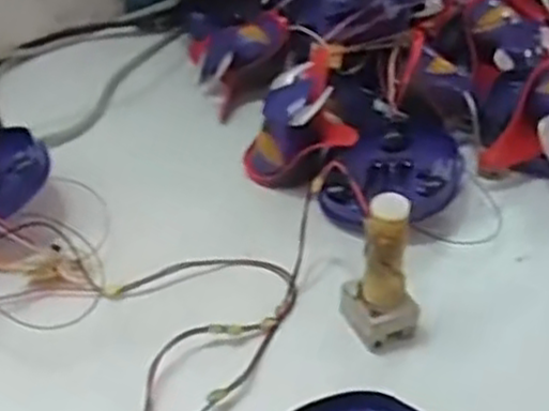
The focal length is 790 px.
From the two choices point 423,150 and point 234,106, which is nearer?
point 423,150

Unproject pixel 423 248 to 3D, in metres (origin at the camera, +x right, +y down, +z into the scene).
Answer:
(0.102, 0.030, 0.531)

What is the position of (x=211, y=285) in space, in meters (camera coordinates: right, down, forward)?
(-0.041, 0.053, 0.518)

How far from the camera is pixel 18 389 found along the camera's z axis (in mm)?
469

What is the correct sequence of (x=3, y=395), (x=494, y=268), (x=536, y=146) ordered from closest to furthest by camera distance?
(x=3, y=395), (x=494, y=268), (x=536, y=146)

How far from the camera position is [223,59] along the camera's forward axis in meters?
0.678

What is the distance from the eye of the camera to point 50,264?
0.512 metres

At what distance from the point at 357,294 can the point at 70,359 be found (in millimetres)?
181

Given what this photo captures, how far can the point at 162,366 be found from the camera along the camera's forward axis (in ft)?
1.481

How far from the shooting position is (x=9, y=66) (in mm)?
727

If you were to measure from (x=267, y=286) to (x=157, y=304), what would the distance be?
0.072 m

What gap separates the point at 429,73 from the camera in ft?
1.994

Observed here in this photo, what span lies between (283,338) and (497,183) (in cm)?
22.3

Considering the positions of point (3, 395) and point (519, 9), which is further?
point (519, 9)

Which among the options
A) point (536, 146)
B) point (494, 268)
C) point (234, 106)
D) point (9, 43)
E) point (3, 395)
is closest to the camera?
point (3, 395)

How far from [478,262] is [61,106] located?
385 mm

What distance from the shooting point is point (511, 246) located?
533mm

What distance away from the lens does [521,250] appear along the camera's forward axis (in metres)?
0.535

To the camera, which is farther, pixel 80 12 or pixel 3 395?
pixel 80 12

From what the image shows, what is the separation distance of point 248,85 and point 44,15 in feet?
0.748

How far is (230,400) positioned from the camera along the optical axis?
0.441 meters

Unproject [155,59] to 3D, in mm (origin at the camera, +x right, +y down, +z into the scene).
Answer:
(-114, -141, 773)

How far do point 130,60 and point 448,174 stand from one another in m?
0.343
